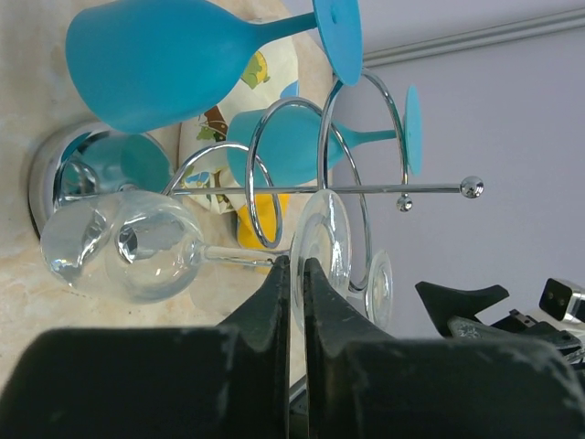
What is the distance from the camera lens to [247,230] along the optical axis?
18.64 inches

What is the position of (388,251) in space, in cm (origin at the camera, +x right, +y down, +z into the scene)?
(22.2, 7.7, 86.3)

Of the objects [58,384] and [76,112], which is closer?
[58,384]

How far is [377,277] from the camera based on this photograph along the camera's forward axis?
0.893ft

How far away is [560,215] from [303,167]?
25.74 inches

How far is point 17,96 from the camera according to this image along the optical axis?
265mm

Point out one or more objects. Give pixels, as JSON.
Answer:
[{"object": "clear wine glass", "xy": [137, 245]}]

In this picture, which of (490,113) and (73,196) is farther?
(490,113)

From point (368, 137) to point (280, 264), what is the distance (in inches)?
8.24

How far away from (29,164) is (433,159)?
765mm

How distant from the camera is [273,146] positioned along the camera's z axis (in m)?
0.32

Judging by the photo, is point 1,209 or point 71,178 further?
point 71,178

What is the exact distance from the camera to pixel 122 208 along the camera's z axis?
0.19 m

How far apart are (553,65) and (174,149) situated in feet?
2.53

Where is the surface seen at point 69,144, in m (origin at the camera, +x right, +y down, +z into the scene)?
(-0.182, -0.061, 0.284)

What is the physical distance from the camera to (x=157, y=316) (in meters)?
0.38

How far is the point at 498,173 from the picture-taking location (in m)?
0.76

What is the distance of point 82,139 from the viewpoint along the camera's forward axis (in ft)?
0.96
